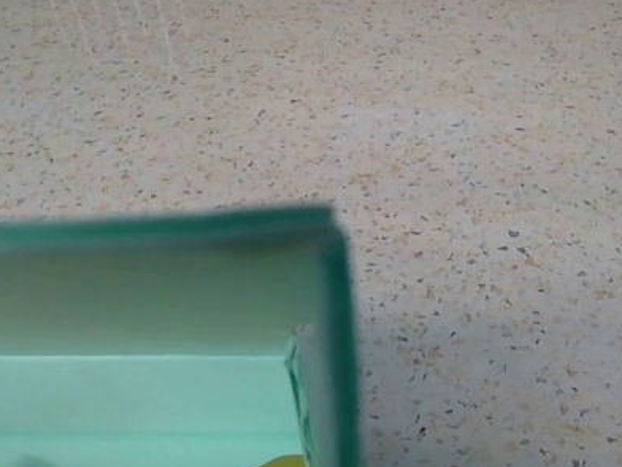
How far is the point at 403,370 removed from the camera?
0.658 feet

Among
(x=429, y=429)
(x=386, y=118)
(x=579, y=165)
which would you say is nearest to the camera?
(x=429, y=429)

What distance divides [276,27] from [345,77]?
0.07 meters

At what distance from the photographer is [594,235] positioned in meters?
0.24

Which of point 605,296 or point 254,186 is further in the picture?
point 254,186

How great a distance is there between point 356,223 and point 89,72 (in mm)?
199

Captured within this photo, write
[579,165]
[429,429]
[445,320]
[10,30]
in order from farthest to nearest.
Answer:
1. [10,30]
2. [579,165]
3. [445,320]
4. [429,429]

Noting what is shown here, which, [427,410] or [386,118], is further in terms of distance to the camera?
[386,118]

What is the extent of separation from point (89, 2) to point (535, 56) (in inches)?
11.39

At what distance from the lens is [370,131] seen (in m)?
0.30

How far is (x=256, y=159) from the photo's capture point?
11.30 inches

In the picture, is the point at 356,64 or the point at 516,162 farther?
the point at 356,64

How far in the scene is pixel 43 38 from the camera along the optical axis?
390 mm

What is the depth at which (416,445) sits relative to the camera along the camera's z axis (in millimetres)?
182

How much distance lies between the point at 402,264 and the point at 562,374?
0.07m

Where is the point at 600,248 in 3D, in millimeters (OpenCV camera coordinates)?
(109, 6, 232)

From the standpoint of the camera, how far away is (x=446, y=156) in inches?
10.93

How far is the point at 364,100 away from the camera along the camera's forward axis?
12.40 inches

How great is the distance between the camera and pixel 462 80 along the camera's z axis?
0.32 meters

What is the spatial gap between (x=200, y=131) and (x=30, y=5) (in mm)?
212

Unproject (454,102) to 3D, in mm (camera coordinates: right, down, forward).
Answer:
(70, -64, 308)

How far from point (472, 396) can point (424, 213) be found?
84 mm

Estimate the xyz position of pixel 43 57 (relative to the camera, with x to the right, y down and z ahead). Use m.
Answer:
(-0.159, -0.104, 0.373)
